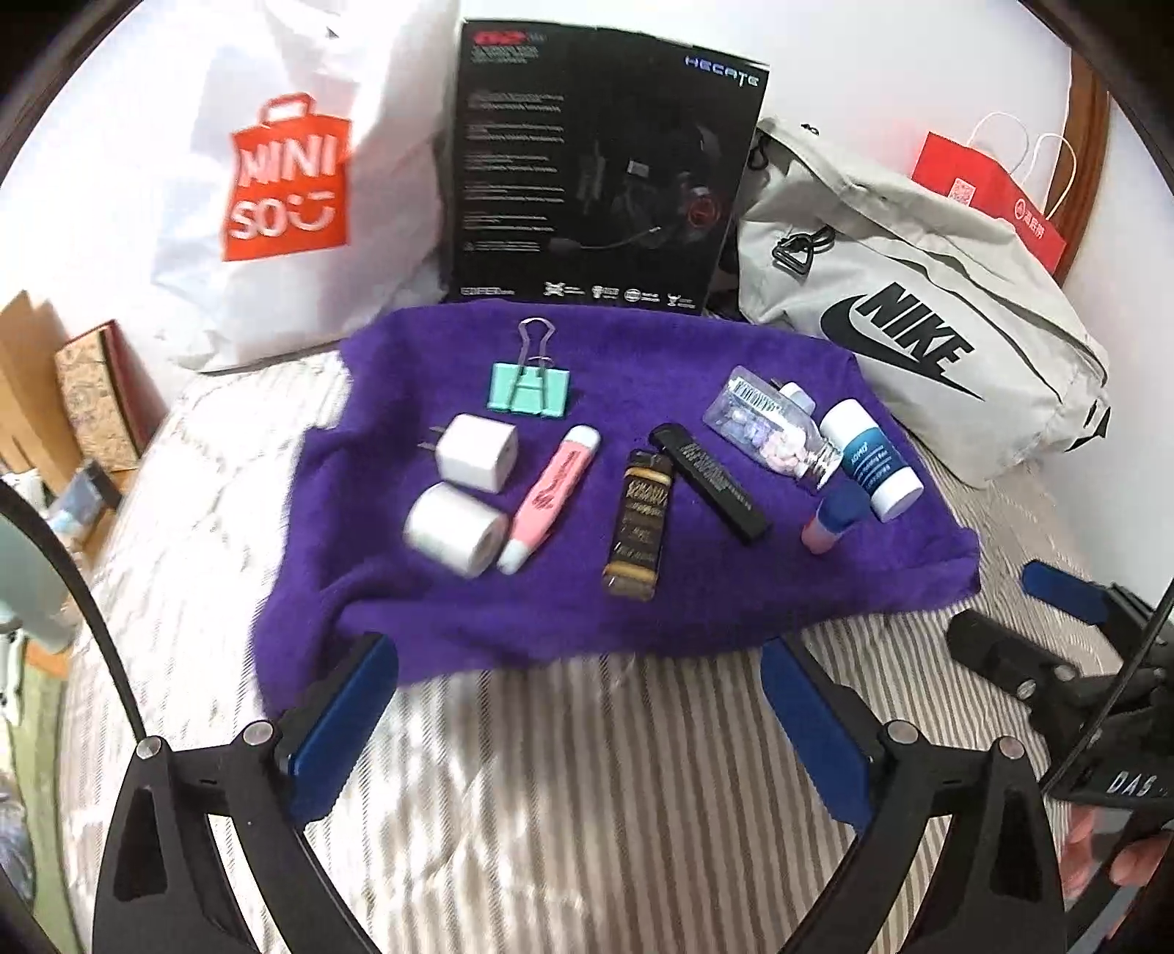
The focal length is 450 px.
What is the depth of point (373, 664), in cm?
9.3
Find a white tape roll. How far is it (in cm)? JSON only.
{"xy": [450, 525], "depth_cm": 16.9}
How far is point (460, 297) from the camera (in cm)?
31.4
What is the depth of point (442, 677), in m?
0.161
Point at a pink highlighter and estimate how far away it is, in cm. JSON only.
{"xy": [548, 494], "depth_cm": 20.0}
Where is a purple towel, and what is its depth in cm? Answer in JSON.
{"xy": [642, 369], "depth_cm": 28.3}
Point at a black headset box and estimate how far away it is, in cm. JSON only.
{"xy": [601, 150], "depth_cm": 23.2}
